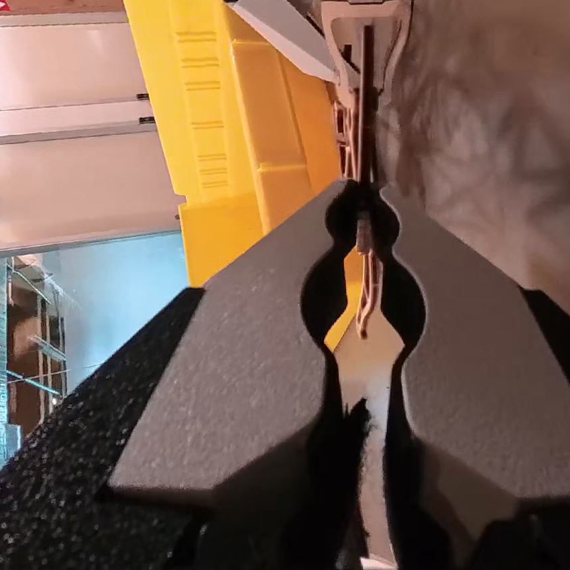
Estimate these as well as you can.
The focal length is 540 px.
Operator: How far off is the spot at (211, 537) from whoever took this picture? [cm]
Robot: 6.3 cm
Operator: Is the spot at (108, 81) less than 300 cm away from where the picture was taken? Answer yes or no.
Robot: No
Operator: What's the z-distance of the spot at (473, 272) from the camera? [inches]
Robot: 3.8 in
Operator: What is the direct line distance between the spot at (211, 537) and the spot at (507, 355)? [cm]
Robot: 4.8 cm
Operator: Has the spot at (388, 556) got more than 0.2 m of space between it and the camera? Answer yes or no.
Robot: Yes
